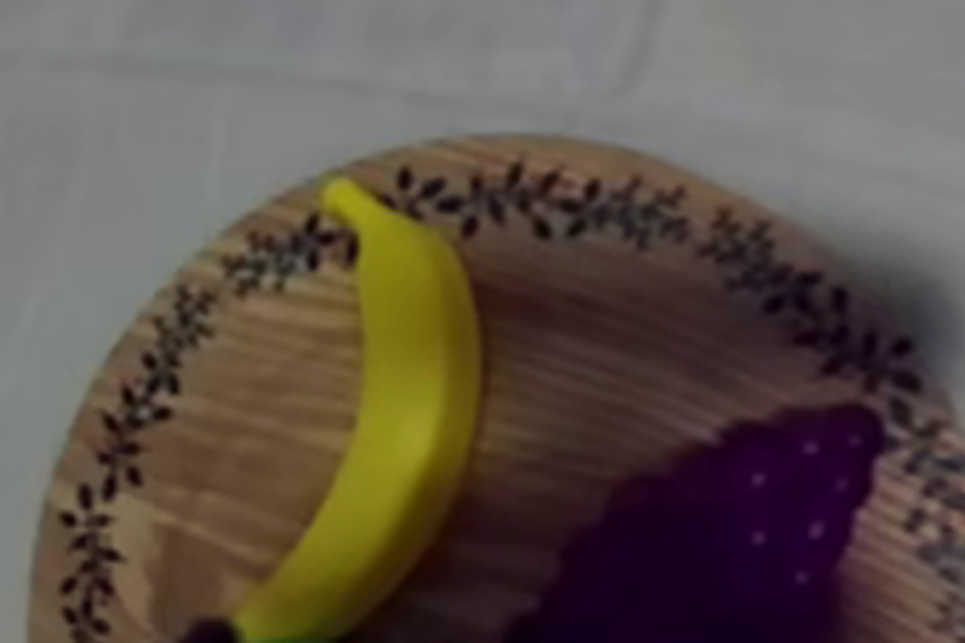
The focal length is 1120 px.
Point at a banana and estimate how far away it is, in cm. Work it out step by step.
Location: (358, 550)
Edges: (330, 637), (417, 224)
Size in the image = sqrt((417 - 330)**2 + (637 - 224)**2) = 422 px
Actual size ~ 12.1 cm
Distance = focal length * actual size / size in the image = 1120 * 12.1 / 422 = 32.1 cm
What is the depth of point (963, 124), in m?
0.30
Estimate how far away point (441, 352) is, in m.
0.30
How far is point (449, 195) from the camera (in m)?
0.34
